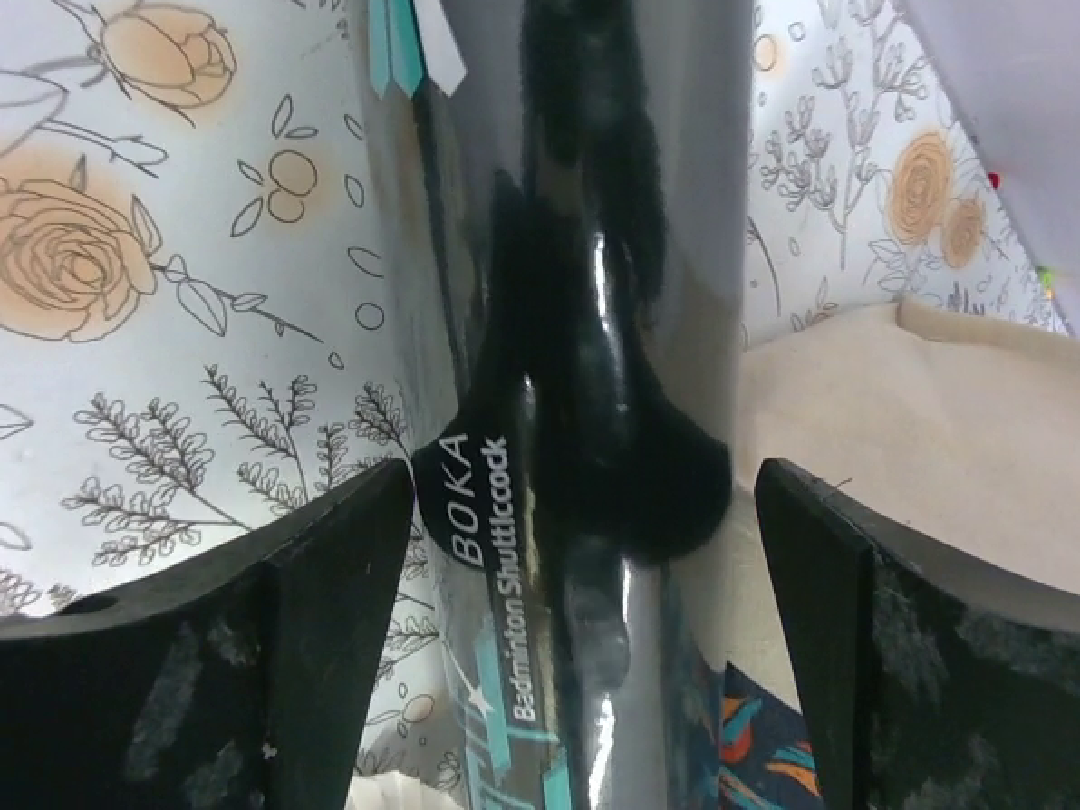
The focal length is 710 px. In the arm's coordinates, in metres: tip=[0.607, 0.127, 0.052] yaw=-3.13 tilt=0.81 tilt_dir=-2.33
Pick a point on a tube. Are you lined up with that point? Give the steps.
Tube: pixel (557, 84)
Spot straight below the gripper: (578, 475)
Gap right in the picture ~ -0.020 m
Gap up in the picture ~ 0.073 m
Picture right, in the arm's axes = (cos(yaw), sin(yaw)) = (cos(-3.13), sin(-3.13)) = (-1.000, -0.012)
Picture up, in the arm's axes = (-sin(yaw), cos(yaw)) = (0.012, -1.000)
Move = gap right * picture right + gap up * picture up = -0.020 * (-1.000, -0.012) + 0.073 * (0.012, -1.000) = (0.021, -0.073) m
Goal = tip + move = (0.607, 0.127) + (0.021, -0.073) = (0.628, 0.054) m
Distance to move = sqrt(0.021**2 + (-0.073)**2) = 0.076 m
Lined up (within 0.02 m)? 0.076 >= 0.02, so no
